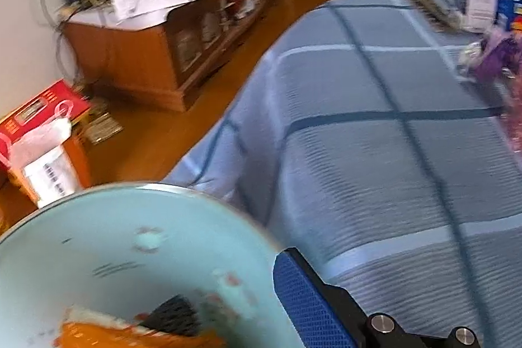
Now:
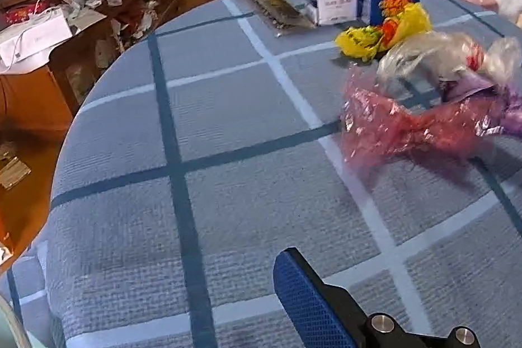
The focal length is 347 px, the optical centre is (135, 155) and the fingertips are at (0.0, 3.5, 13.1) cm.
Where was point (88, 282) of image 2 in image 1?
[356, 198]
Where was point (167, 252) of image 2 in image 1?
[415, 177]
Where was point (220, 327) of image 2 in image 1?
[471, 238]
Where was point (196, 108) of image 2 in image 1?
[396, 72]
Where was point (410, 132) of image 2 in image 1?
out of view
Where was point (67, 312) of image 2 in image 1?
[336, 225]
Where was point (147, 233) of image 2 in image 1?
[394, 161]
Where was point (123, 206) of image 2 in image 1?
[366, 137]
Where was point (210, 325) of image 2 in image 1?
[462, 236]
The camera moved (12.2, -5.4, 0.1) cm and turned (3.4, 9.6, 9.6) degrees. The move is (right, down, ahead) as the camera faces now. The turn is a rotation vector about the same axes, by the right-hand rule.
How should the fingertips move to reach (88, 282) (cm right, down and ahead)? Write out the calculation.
Match in image 1: (356, 198)
Lens distortion: too large to triangulate
Estimated depth: about 17.7 cm
Right of the camera: about -2.6 cm
Down from the camera: about 6.9 cm
Offset = (right, down, depth) - fingertips = (-2.6, 6.9, 17.7) - (0.0, 3.5, 13.1) = (-2.6, 3.4, 4.6) cm
Between the fingers? no
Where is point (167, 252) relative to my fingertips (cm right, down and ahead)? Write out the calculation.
Match in image 1: (415, 177)
Lens distortion: too large to triangulate
Estimated depth: about 17.9 cm
Right of the camera = (x - centre x) * depth / focal length = (167 - 135) * 17.9 / 347 = 1.7 cm
Down from the camera = (y - centre y) * depth / focal length = (252 - 155) * 17.9 / 347 = 5.0 cm
Offset = (right, down, depth) - fingertips = (1.7, 5.0, 17.9) - (0.0, 3.5, 13.1) = (1.7, 1.5, 4.8) cm
Between the fingers? no
